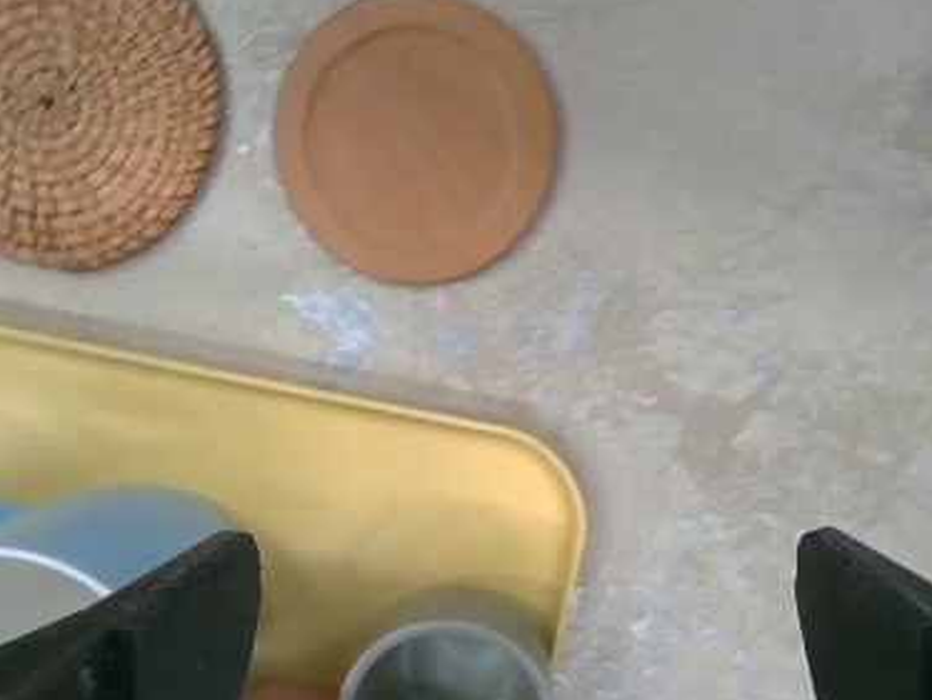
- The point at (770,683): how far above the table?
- 0.0in
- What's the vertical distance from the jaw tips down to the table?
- 7.4in
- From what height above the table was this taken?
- 13.0in
